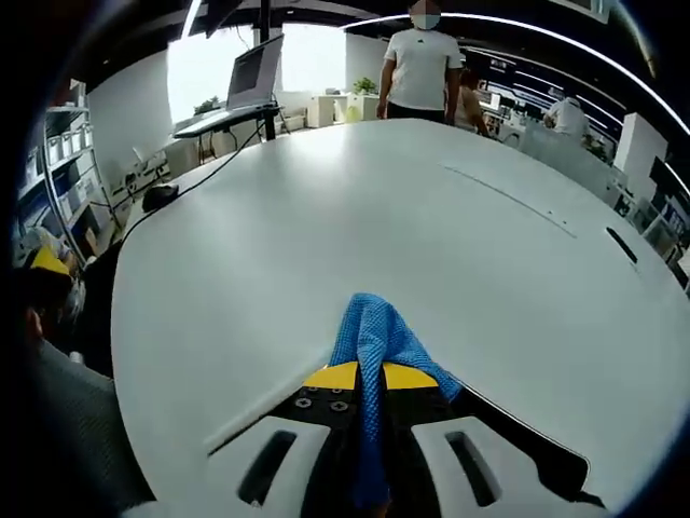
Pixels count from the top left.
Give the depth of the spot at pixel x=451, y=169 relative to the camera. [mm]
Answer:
About 380 mm.
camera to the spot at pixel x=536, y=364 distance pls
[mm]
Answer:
Roughly 117 mm.
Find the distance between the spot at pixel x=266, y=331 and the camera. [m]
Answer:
I'd say 0.145 m.
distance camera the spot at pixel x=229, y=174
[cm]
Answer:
The spot at pixel x=229, y=174 sits about 37.3 cm away.
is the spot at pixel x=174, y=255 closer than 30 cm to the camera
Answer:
Yes.
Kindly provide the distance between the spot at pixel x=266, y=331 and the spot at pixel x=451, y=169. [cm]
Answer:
Roughly 40.5 cm in a straight line.
